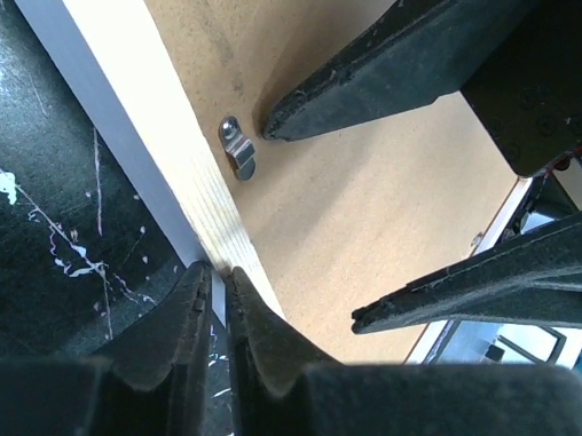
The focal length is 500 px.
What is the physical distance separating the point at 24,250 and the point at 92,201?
0.020 metres

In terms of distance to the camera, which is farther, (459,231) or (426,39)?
(459,231)

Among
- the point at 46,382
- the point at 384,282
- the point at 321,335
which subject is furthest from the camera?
the point at 384,282

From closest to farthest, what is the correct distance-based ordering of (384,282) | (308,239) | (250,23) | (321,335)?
(250,23) < (308,239) < (321,335) < (384,282)

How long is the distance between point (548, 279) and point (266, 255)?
0.294 ft

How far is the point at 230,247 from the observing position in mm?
143

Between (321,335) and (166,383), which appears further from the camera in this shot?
(321,335)

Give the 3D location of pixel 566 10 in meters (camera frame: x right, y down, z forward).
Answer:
(0.073, -0.056, 0.142)

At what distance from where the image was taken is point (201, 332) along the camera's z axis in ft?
0.343

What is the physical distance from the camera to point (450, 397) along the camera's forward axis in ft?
0.111

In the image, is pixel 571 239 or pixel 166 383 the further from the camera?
pixel 571 239

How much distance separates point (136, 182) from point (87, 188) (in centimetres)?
1.3

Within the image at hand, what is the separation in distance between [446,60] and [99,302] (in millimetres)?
121

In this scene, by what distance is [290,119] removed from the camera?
0.141m

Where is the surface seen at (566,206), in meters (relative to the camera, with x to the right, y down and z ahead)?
(0.321, -0.014, 0.629)

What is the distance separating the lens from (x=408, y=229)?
0.292m

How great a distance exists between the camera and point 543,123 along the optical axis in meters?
0.158

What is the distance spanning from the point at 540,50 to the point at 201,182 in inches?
4.13

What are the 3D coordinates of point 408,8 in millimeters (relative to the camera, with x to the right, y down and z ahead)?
(29, -52, 128)

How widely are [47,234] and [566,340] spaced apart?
2.704 metres

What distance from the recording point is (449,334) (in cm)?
59.0

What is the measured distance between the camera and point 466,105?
29.3cm

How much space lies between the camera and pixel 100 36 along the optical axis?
8.7cm
